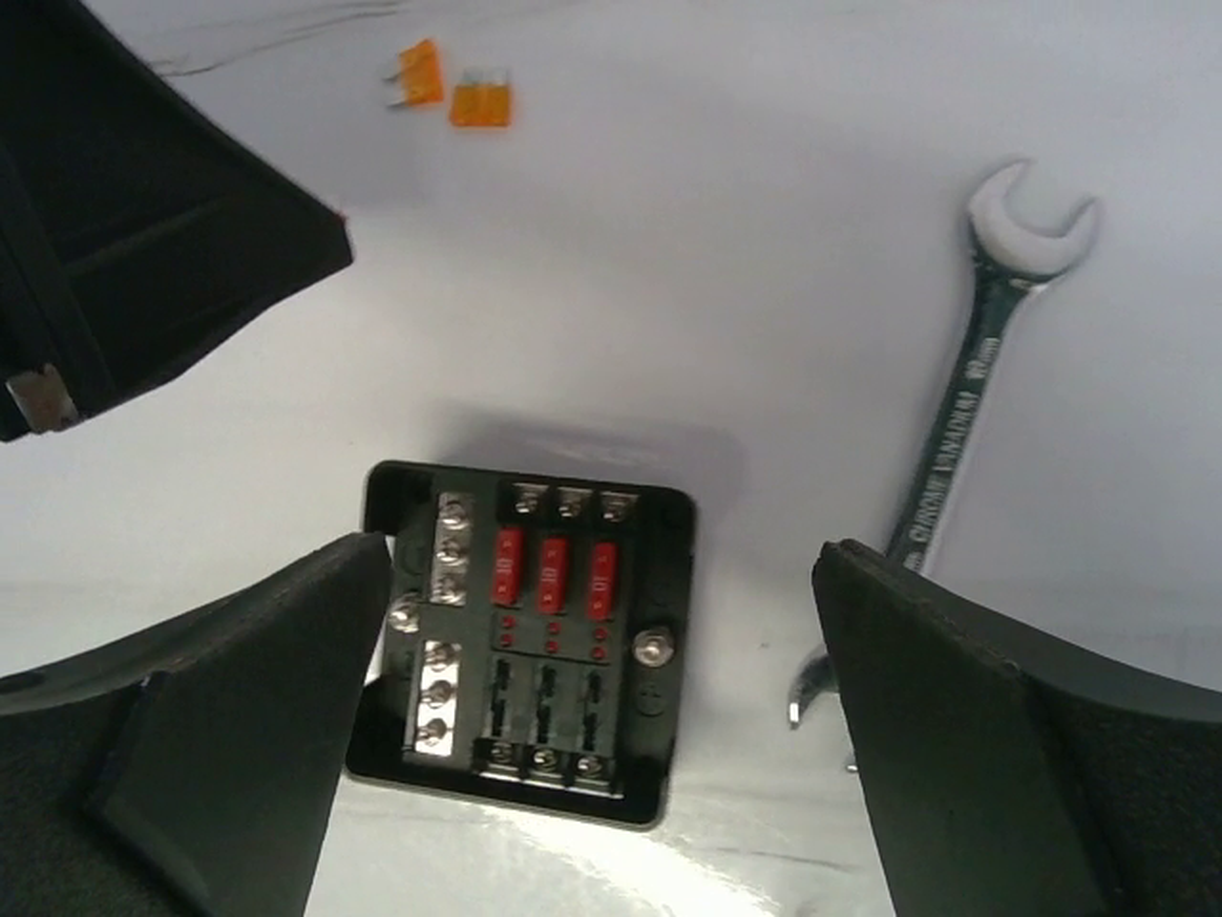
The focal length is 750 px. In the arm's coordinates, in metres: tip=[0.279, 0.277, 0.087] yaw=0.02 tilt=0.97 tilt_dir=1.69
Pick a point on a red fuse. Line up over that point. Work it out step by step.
Red fuse: pixel (604, 562)
Where the gripper would land: (622, 548)
Gap right in the picture ≈ -0.004 m
Gap up in the picture ≈ -0.004 m
Picture right, in the arm's axes = (cos(yaw), sin(yaw)) = (cos(0.02), sin(0.02)) = (1.000, 0.020)
Picture up, in the arm's axes = (-sin(yaw), cos(yaw)) = (-0.020, 1.000)
Move = gap right · picture right + gap up · picture up = -0.004 · (1.000, 0.020) + (-0.004) · (-0.020, 1.000) = (-0.004, -0.004) m
Goal = tip + move = (0.279, 0.277) + (-0.004, -0.004) = (0.275, 0.273) m
Distance to move = √((-0.004)² + (-0.004)²) = 0.006 m
Lined up already (within 0.02 m)? 0.006 < 0.02, so yes
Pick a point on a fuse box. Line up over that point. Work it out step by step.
Fuse box: pixel (527, 686)
Where the gripper would land: (622, 548)
Gap right in the picture ≈ -0.026 m
Gap up in the picture ≈ -0.036 m
Picture right, in the arm's axes = (cos(yaw), sin(yaw)) = (cos(0.02), sin(0.02)) = (1.000, 0.020)
Picture up, in the arm's axes = (-sin(yaw), cos(yaw)) = (-0.020, 1.000)
Move = gap right · picture right + gap up · picture up = -0.026 · (1.000, 0.020) + (-0.036) · (-0.020, 1.000) = (-0.025, -0.037) m
Goal = tip + move = (0.279, 0.277) + (-0.025, -0.037) = (0.254, 0.240) m
Distance to move = √((-0.025)² + (-0.037)²) = 0.045 m
Lined up already (within 0.02 m)? 0.045 ≥ 0.02, so no
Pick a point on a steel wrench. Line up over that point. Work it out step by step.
Steel wrench: pixel (1020, 262)
Where the gripper would land: (622, 548)
Gap right in the picture ≈ 0.108 m
Gap up in the picture ≈ 0.077 m
Picture right, in the arm's axes = (cos(yaw), sin(yaw)) = (cos(0.02), sin(0.02)) = (1.000, 0.020)
Picture up, in the arm's axes = (-sin(yaw), cos(yaw)) = (-0.020, 1.000)
Move = gap right · picture right + gap up · picture up = 0.108 · (1.000, 0.020) + 0.077 · (-0.020, 1.000) = (0.106, 0.079) m
Goal = tip + move = (0.279, 0.277) + (0.106, 0.079) = (0.385, 0.356) m
Distance to move = √(0.106² + 0.079²) = 0.132 m
Lined up already (within 0.02 m)? 0.132 ≥ 0.02, so no
